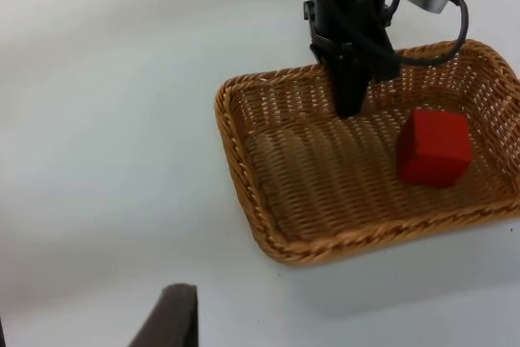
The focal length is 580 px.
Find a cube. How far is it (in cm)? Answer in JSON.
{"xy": [432, 147], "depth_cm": 53.0}
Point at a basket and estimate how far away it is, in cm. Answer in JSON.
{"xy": [239, 159], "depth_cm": 51.2}
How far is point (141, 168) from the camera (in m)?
0.565
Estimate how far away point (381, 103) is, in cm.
61.5
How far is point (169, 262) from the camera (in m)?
0.517
